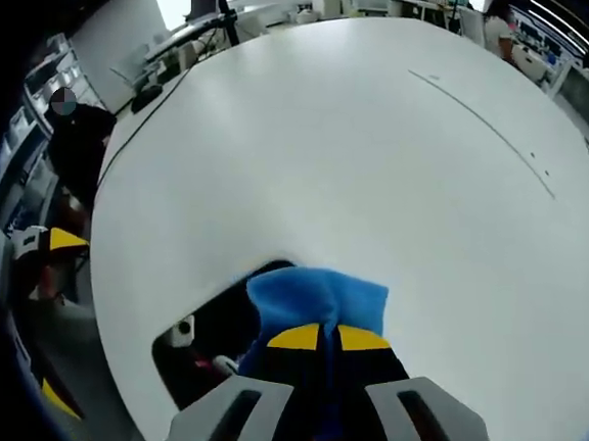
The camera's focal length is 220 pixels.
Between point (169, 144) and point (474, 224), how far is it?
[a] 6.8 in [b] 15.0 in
[b]
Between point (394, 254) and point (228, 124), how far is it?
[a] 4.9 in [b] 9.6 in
[b]
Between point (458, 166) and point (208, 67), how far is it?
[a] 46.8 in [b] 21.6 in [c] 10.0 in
[b]
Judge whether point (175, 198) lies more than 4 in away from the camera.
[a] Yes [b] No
[a]
